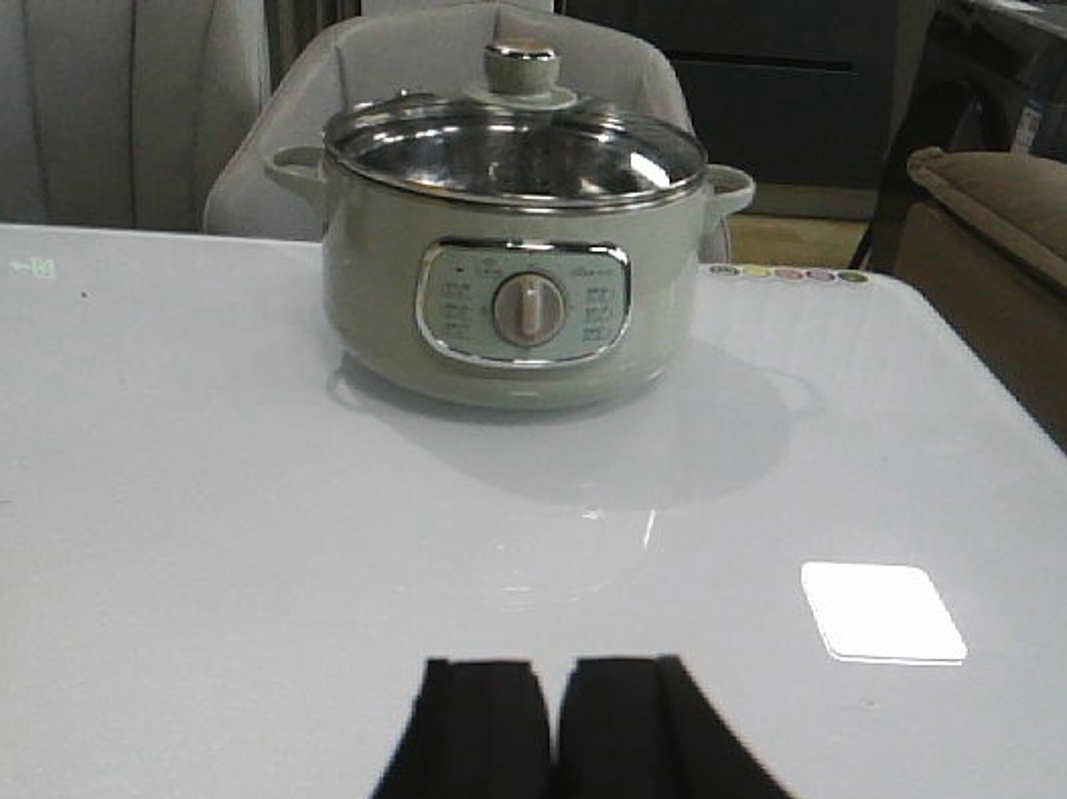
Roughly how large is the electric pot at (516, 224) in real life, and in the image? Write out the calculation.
Physical size ≈ 25.1 cm
Edge pixels: (333, 320), (702, 152)
Size in the image = √((702 - 333)² + (320 - 152)²) = 405 px
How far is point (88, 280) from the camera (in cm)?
74.3
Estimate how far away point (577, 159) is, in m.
0.578
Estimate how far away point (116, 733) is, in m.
0.389
